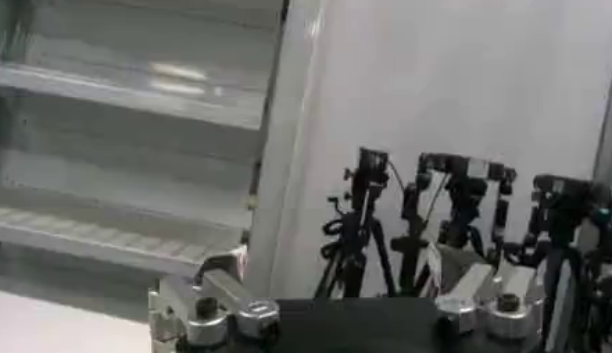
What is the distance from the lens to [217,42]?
1465 mm

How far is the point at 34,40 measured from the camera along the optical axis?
4.908ft

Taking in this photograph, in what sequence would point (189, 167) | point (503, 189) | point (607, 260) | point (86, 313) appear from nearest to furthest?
point (86, 313)
point (607, 260)
point (503, 189)
point (189, 167)

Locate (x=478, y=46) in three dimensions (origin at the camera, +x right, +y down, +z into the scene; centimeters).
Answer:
(58.9, -44.3, 152.2)

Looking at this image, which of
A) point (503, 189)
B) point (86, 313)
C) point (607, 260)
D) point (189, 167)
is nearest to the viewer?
point (86, 313)

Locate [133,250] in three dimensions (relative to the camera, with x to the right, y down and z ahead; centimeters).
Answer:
(-39.8, 17.2, 109.7)

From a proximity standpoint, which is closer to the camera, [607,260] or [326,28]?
[607,260]

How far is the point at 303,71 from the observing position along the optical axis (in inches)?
57.81

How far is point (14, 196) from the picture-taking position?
1.392m

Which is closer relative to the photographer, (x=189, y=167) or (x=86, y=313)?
(x=86, y=313)

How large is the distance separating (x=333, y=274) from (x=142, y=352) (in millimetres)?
669

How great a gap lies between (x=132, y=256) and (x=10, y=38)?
2.938 feet

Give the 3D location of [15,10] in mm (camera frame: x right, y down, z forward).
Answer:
(-906, -520, 1462)

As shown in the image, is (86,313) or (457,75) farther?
(457,75)

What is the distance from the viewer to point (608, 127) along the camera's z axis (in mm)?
1507

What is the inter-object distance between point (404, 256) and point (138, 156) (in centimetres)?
87.1

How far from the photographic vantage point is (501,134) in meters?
1.543

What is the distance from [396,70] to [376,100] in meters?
0.123

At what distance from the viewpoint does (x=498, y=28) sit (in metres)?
1.512

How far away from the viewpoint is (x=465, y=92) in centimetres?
153.8

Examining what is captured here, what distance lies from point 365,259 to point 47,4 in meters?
1.284

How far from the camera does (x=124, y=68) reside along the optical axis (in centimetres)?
148.7

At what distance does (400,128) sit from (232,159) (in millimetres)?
573
